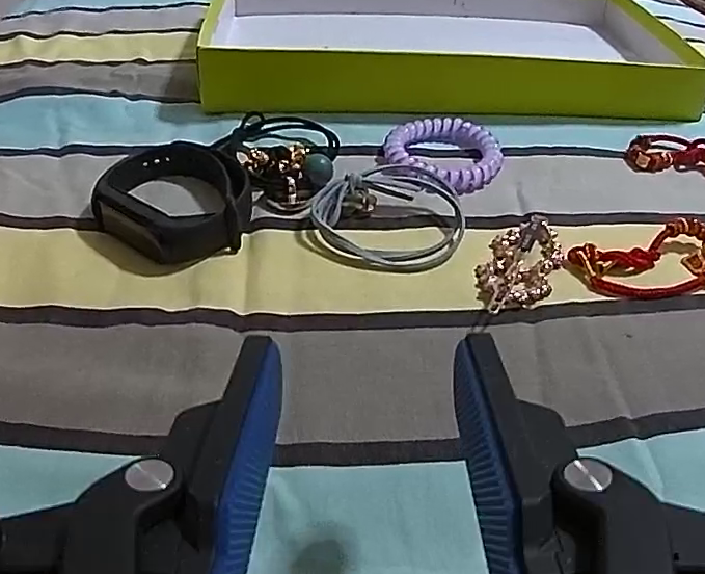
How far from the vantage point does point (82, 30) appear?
1.258ft

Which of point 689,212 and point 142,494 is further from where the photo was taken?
point 689,212

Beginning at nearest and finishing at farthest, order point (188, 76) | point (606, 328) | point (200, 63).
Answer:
1. point (606, 328)
2. point (200, 63)
3. point (188, 76)

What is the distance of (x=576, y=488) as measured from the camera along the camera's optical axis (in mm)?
79

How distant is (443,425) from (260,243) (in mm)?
99

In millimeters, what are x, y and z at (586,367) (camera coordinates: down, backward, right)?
(27, -189, 72)

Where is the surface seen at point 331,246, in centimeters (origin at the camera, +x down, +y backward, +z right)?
(-1.4, -23.1, -0.8)

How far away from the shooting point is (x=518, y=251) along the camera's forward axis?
229 mm

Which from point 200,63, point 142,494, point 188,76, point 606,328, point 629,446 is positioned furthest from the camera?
point 188,76

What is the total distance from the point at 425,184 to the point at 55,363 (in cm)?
15.8

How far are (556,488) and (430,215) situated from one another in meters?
0.174

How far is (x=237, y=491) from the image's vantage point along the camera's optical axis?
0.086 m

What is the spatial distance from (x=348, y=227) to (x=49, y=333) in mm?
115

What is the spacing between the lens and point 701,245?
0.238 m

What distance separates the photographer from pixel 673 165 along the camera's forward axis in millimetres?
284

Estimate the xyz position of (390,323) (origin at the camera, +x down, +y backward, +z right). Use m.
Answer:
(0.012, -0.203, 0.012)

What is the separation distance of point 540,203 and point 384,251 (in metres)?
0.076

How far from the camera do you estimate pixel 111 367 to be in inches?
7.18

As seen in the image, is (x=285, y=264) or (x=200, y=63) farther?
(x=200, y=63)

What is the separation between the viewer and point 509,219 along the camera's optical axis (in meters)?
0.247

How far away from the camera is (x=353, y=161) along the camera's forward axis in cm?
27.3

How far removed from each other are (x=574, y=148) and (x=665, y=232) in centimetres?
7.8

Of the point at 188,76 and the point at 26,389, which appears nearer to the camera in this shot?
the point at 26,389
